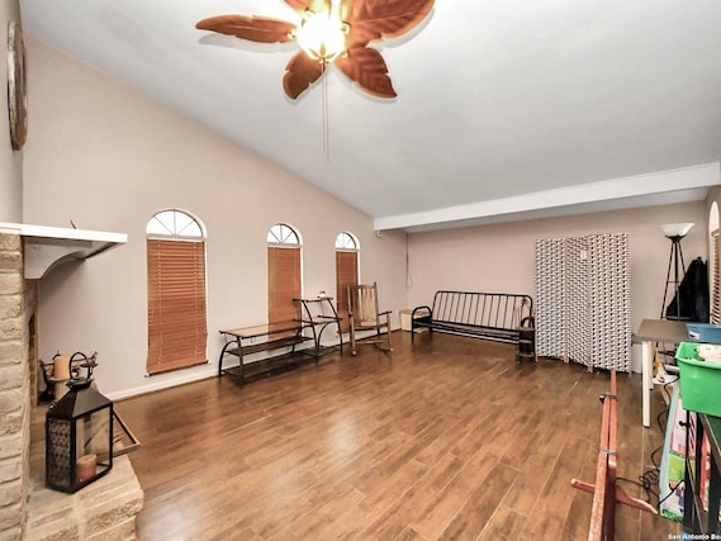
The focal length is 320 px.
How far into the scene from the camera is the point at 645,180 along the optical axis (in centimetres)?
336

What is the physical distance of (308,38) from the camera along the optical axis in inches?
59.0

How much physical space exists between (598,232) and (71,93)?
266 inches

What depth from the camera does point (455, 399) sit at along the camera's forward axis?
10.8 feet

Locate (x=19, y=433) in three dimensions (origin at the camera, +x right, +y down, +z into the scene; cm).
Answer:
(-129, 62, 127)

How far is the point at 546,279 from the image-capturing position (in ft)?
15.2

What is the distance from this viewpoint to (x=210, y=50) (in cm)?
271

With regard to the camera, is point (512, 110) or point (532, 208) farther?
point (532, 208)

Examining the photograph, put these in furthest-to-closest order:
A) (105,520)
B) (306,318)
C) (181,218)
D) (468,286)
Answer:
1. (468,286)
2. (306,318)
3. (181,218)
4. (105,520)

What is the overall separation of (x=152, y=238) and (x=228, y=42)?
2272 mm

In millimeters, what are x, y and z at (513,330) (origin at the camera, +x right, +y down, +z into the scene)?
(2491, 963, 5089)

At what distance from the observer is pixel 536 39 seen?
210 cm

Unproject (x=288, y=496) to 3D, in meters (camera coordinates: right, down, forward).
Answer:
(-0.44, 1.38, 1.98)

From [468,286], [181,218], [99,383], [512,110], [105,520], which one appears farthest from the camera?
[468,286]

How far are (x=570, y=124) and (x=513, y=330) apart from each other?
3267 millimetres

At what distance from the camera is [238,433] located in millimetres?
2742

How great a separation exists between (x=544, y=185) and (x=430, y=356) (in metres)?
2.86

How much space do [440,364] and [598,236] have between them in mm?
2699

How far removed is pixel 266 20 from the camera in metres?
1.50

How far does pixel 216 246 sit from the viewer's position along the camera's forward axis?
4.16m

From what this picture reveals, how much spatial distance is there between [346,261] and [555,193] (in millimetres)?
3454

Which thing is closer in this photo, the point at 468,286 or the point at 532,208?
the point at 532,208

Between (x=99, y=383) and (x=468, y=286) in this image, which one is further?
(x=468, y=286)
